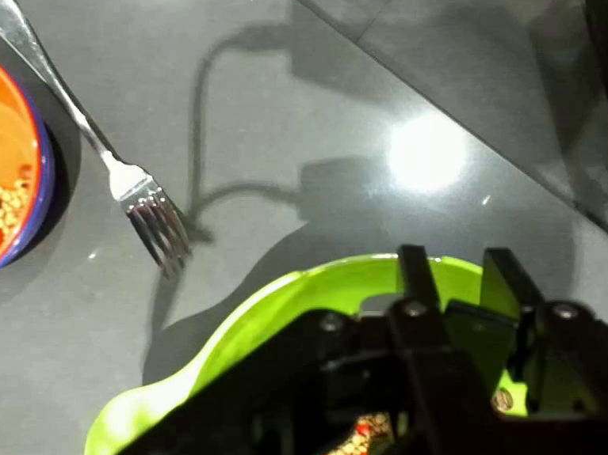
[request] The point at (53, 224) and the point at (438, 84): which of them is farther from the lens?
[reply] the point at (438, 84)
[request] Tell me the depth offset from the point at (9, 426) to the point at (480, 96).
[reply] roughly 0.890 m
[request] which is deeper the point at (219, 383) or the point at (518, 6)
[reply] the point at (518, 6)
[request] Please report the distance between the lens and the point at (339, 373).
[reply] roughly 0.114 m
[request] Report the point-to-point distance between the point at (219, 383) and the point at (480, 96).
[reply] roughly 1.245 m
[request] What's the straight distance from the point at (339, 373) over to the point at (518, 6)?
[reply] roughly 1.330 m
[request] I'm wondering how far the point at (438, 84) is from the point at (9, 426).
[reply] roughly 1.097 m
